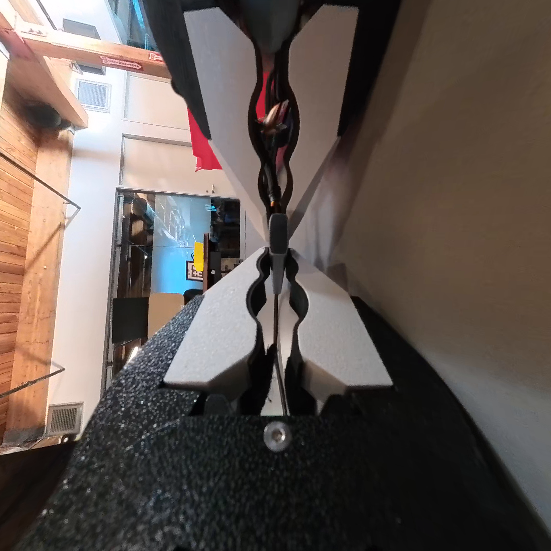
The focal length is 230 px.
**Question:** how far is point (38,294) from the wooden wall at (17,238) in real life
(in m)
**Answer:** 0.801m

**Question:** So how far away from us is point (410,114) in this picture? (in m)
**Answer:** 0.080m

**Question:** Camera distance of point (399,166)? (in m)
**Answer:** 0.085m

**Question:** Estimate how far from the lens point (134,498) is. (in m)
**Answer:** 0.041m

